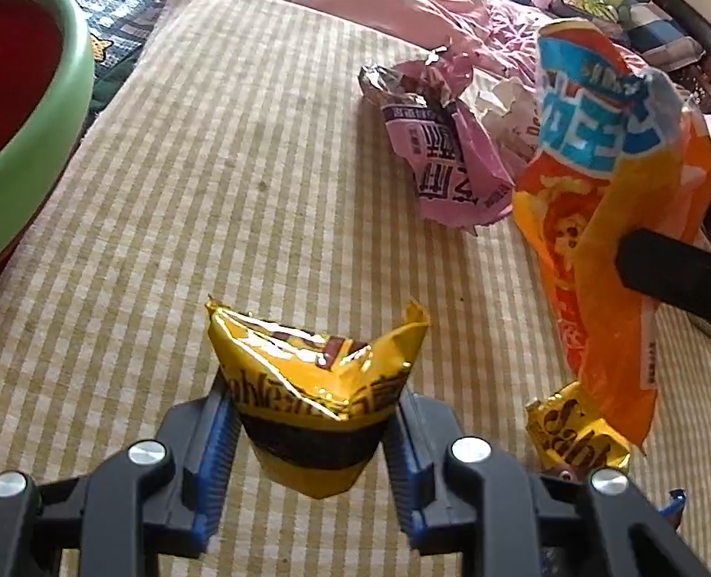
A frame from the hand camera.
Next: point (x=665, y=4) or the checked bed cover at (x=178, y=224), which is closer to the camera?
the checked bed cover at (x=178, y=224)
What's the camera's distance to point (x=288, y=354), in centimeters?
10.3 cm
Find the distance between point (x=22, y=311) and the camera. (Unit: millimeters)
151 mm
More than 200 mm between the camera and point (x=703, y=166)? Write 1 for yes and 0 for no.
0
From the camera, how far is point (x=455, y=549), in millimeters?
71 mm
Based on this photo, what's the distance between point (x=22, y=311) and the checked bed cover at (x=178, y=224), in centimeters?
8.0 cm
